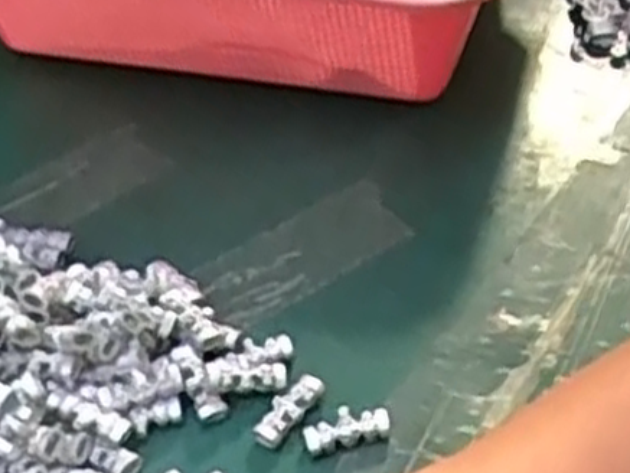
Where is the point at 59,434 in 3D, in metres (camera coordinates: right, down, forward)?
(-0.086, 0.067, 0.376)

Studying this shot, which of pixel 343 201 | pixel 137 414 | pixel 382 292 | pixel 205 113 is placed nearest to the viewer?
pixel 137 414

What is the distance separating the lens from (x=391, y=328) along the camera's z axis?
0.42 meters

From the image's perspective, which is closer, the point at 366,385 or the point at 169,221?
the point at 366,385

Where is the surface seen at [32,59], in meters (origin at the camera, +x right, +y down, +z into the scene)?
(-0.146, -0.092, 0.568)

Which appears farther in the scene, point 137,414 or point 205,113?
point 205,113

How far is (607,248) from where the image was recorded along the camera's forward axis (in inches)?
17.46

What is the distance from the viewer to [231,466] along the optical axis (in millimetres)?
383

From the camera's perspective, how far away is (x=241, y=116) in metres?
0.53

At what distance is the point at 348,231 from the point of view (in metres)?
0.46

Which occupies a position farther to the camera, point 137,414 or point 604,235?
point 604,235

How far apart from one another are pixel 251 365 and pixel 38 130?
0.20 metres

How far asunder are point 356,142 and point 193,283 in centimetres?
11.4

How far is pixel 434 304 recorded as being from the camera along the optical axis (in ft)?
1.41

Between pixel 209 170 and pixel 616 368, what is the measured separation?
240mm

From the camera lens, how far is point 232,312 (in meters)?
0.43

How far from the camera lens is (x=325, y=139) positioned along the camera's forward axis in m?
0.51

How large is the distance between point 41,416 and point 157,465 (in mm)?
43

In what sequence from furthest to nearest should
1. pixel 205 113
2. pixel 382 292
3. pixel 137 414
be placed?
pixel 205 113 → pixel 382 292 → pixel 137 414

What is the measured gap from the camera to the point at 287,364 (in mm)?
407

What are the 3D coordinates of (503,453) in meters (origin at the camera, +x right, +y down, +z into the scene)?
(0.053, 0.061, 0.298)

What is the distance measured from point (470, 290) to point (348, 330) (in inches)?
2.17

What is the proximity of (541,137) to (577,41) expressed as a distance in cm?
8.9
